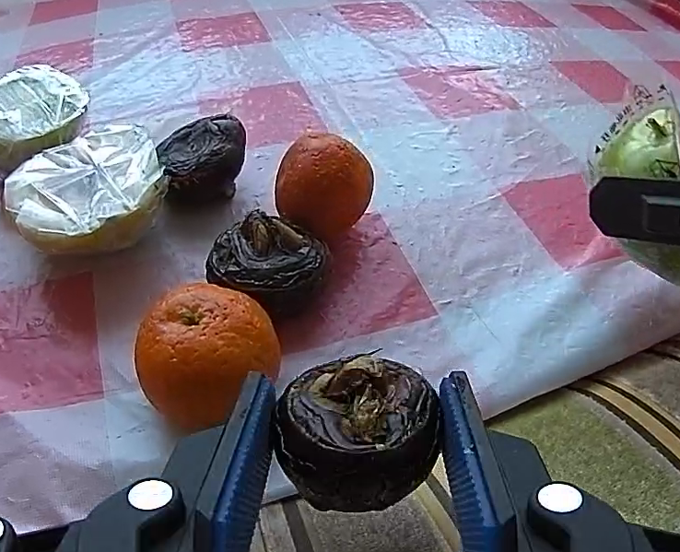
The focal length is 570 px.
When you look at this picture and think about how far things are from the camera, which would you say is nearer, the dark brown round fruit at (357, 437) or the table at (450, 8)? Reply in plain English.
Of the dark brown round fruit at (357, 437) and the table at (450, 8), the one in front from the camera's view is the dark brown round fruit.

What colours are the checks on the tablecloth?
Red and white

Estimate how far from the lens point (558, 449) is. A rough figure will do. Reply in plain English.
Point (558, 449) is at a depth of 15 cm.

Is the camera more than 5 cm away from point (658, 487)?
yes

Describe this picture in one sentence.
A gripper holds a dark, shrivelled fruit near the edge of a checked tablecloth, where orange fruits, more dark fruits and some plastic-wrapped items are lying.

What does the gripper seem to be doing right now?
It seems to be picking up or moving a dark, wrinkled fruit.

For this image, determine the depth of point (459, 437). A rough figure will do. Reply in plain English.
Point (459, 437) is at a depth of 10 cm.

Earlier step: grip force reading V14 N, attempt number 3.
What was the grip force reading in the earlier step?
The grip force reading was V14 N.

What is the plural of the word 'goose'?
Geese

